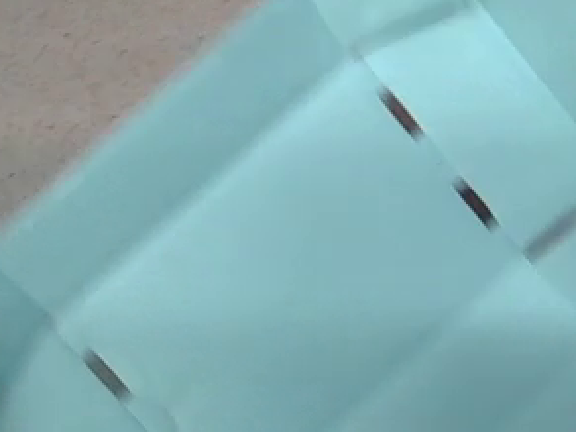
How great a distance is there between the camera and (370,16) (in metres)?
0.278

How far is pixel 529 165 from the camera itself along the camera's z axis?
294 mm

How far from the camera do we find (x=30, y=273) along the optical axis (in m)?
0.261

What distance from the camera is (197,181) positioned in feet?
0.915

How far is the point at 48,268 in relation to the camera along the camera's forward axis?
26.4 centimetres

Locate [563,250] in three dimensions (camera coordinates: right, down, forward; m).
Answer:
(0.104, 0.013, 0.296)

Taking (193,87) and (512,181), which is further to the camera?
(512,181)

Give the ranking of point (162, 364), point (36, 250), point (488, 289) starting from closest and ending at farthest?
point (36, 250)
point (162, 364)
point (488, 289)

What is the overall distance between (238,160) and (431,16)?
0.086 m

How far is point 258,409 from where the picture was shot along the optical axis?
0.288 meters

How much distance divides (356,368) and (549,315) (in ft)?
0.253

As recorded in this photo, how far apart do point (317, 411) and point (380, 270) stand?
0.059 meters

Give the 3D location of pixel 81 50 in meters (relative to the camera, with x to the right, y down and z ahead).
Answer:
(-0.150, -0.120, 0.555)

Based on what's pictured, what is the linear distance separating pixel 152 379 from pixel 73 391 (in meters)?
0.028

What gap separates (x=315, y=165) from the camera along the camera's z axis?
0.948 feet

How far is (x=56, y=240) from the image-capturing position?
26.2 centimetres

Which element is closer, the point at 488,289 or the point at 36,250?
the point at 36,250

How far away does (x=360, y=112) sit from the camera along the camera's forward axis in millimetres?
290

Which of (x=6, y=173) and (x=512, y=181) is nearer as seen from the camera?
(x=512, y=181)

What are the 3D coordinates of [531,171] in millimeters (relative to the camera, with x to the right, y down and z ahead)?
(92, -17, 295)

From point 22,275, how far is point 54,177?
9.08 inches

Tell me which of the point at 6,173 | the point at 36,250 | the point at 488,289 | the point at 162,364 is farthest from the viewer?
the point at 6,173

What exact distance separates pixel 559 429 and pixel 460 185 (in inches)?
3.93
